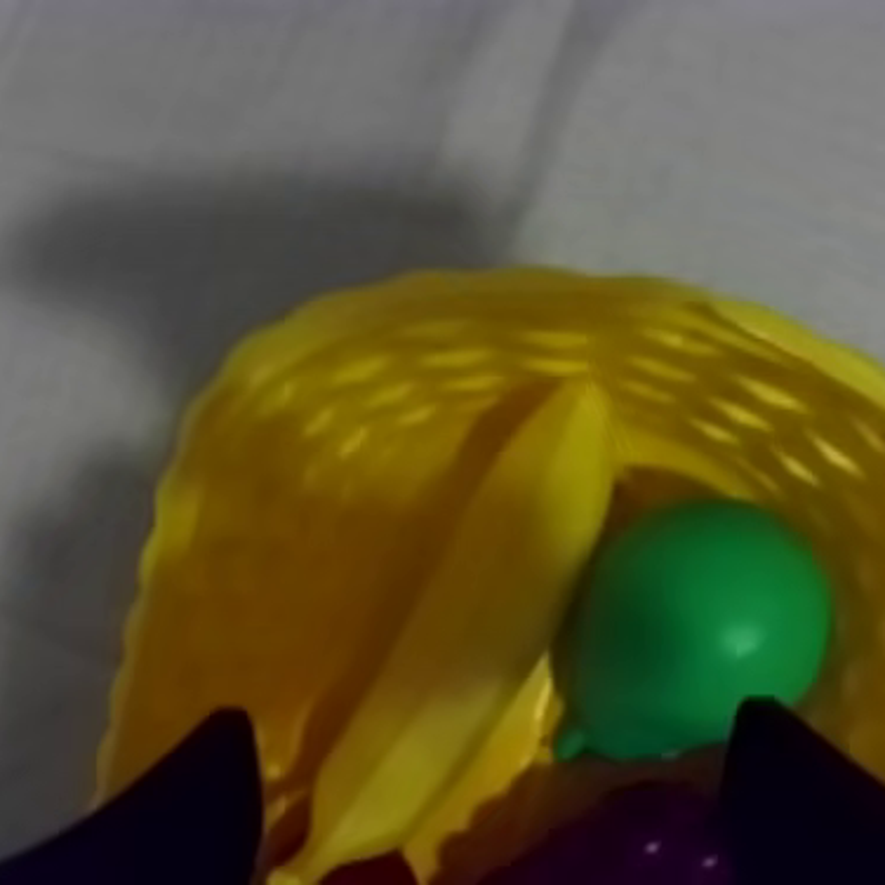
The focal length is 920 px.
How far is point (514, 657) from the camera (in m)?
0.24
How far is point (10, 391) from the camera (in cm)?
31.5
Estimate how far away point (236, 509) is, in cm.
21.6
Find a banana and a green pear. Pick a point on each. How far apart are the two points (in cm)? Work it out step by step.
Banana: at (474, 613), depth ≈ 23.8 cm
Green pear: at (697, 624), depth ≈ 22.3 cm
Offset across the image ≈ 5.7 cm
Depth offset = 23.8 − 22.3 = 1.5 cm
Distance = √(offset across the image² + depth offset²) = √(5.7² + 1.5²) = 5.9 cm
